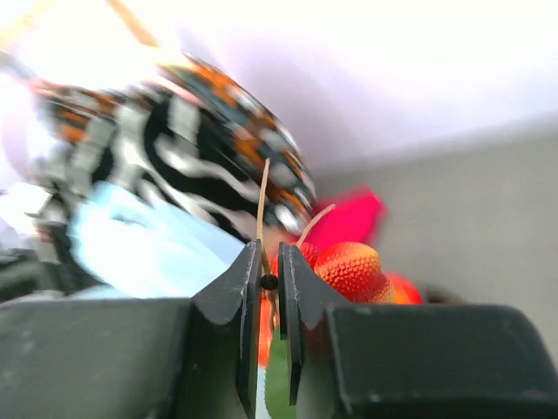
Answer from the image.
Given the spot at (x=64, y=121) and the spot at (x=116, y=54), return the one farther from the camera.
The spot at (x=64, y=121) is more distant.
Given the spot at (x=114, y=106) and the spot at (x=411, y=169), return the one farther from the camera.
The spot at (x=411, y=169) is more distant.
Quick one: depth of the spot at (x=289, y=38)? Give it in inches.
Its depth is about 22.9 in.
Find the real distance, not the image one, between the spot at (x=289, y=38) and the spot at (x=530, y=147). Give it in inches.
roughly 17.3 in
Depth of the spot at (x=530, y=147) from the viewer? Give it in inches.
Depth: 21.7 in.
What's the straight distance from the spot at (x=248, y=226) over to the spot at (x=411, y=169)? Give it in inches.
Somewhere around 13.1 in.
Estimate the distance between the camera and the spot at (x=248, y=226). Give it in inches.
Roughly 25.4 in.
